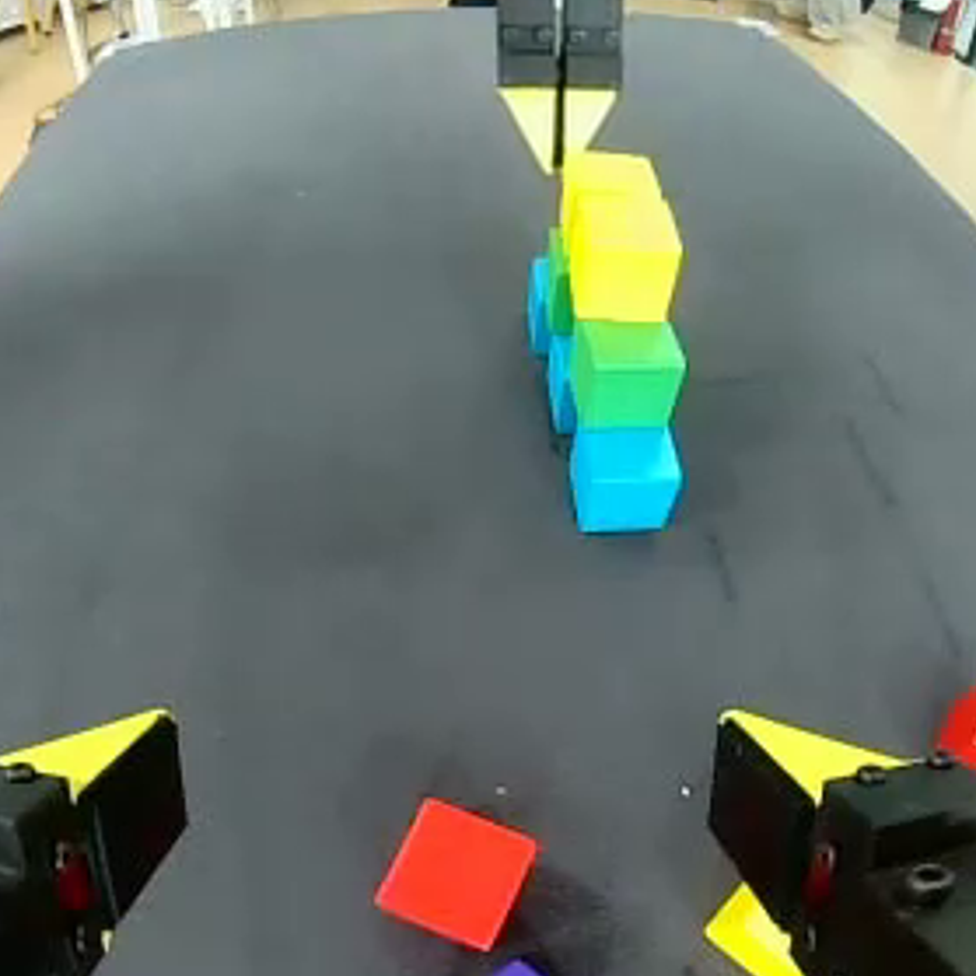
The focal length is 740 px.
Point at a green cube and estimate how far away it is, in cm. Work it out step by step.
Location: (627, 365)
Endpoints: (575, 376), (683, 376)
Size in the image = 683 - 575 = 108 px
Real size ≈ 3.4 cm
Depth = focal length * real size / size in the image = 740 * 3.4 / 108 = 23.3 cm
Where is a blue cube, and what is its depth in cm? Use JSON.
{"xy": [627, 474], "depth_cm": 23.5}
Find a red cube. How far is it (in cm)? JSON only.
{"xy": [456, 876], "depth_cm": 15.6}
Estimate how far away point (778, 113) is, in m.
0.497
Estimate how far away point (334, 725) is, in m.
0.210
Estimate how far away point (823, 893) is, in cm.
6.7
